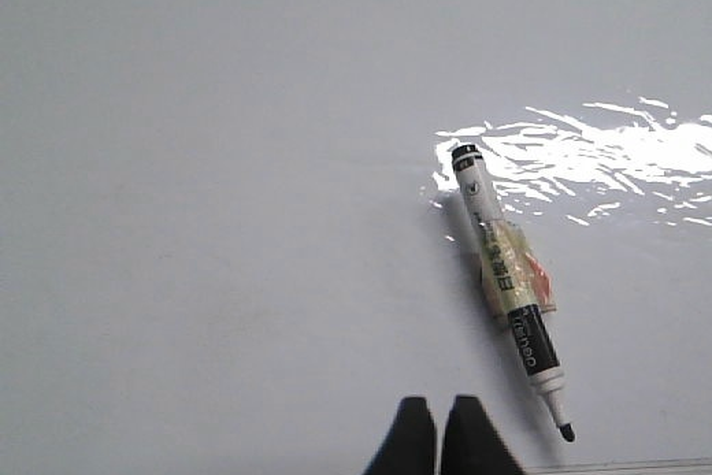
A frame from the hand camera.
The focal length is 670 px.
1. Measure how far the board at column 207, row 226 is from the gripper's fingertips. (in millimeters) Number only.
234
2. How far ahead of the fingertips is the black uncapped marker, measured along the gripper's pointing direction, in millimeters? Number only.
167
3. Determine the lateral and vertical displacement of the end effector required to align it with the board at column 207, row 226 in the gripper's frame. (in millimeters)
106 to the left / 28 down
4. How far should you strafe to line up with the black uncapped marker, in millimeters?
33 to the right
